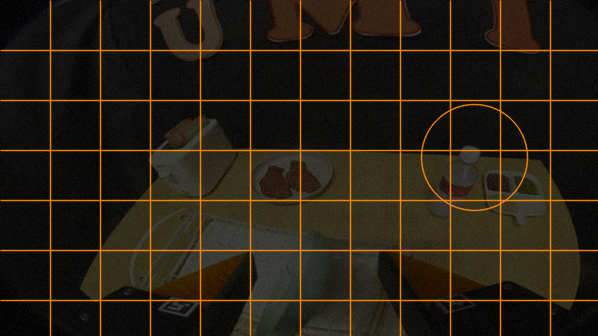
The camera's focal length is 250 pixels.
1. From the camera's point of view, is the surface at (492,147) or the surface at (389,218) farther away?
surface at (492,147)
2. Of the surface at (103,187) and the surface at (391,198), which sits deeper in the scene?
surface at (103,187)
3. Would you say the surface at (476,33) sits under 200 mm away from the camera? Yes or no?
no
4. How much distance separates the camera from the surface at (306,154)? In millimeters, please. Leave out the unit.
646
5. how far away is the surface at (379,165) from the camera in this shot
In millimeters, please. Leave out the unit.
590
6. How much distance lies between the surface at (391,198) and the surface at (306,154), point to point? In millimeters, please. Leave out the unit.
259
